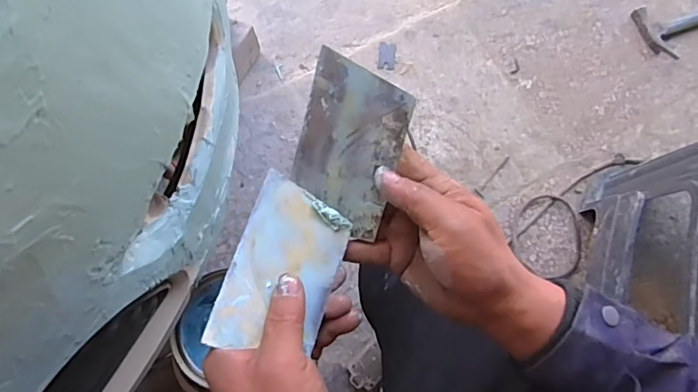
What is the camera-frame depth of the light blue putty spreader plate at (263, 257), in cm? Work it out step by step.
Edge pixels: (278, 170), (211, 347)
True size across the view ≈ 13.6 cm
Apparent size = sqrt((278 - 211)^2 + (347 - 170)^2) = 189 px
Focal length ≈ 510 px
Distance from the camera = focal length * true size / apparent size = 510 * 13.6 / 189 = 36.7 cm
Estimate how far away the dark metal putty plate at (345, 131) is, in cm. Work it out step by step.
Edge pixels: (397, 86), (351, 238)
True size across the view ≈ 11.7 cm
Apparent size = sqrt((397 - 351)^2 + (238 - 86)^2) = 159 px
Distance from the camera = focal length * true size / apparent size = 510 * 11.7 / 159 = 37.5 cm
